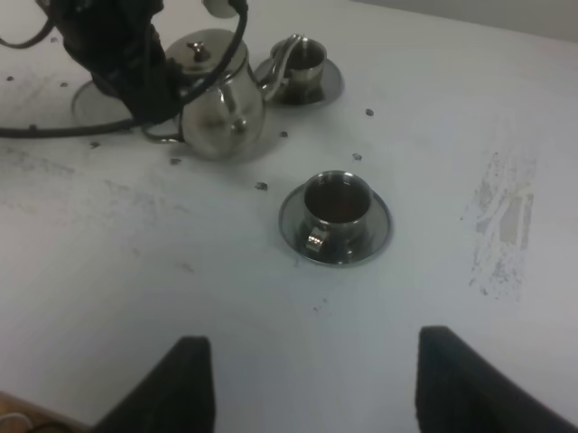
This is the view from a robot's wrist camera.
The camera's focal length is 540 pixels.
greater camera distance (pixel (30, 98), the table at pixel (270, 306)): pixel (30, 98)
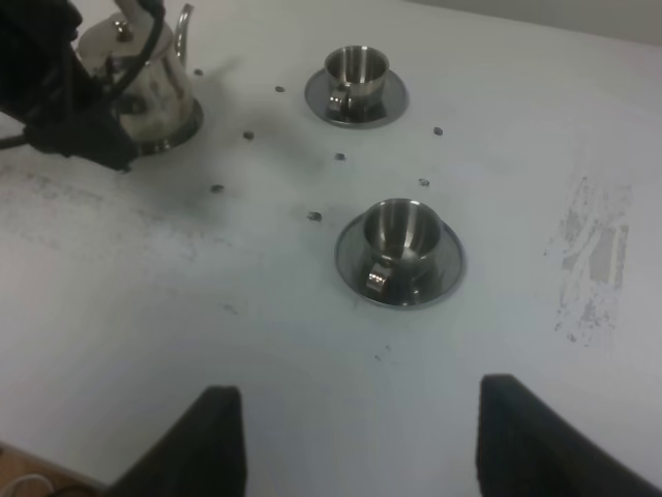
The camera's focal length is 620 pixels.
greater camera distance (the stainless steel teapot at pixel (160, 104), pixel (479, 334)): the stainless steel teapot at pixel (160, 104)
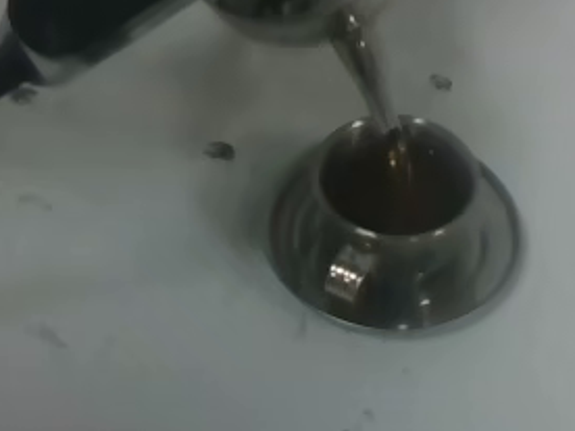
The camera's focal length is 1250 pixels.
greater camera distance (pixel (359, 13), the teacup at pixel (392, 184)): the teacup at pixel (392, 184)
